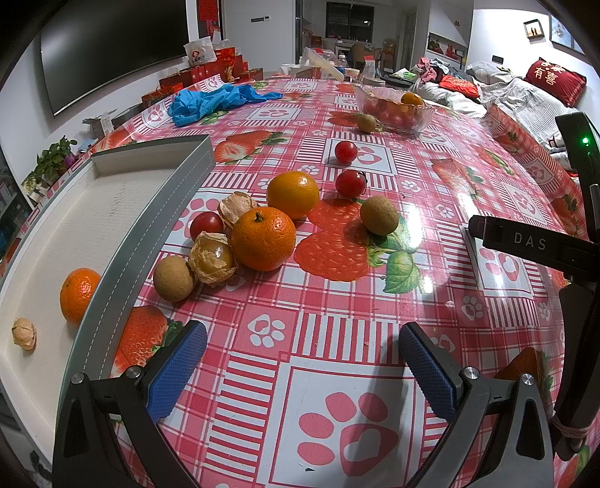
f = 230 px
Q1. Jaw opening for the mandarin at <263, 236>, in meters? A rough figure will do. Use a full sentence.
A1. From the image, the width of the mandarin at <263, 236> is estimated at 0.04 meters.

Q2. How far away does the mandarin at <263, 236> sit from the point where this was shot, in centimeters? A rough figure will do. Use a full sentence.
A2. The distance between the lens and the mandarin at <263, 236> is 12 centimeters.

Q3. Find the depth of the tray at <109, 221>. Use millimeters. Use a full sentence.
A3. The z-distance from the camera to the tray at <109, 221> is 160 millimeters.

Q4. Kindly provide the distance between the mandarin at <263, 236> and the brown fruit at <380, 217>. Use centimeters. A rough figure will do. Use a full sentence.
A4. As the crow flies, the mandarin at <263, 236> to the brown fruit at <380, 217> is 7 centimeters.

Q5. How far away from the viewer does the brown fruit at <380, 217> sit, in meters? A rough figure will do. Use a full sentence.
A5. From where the picture was taken, the brown fruit at <380, 217> is about 0.14 meters away.

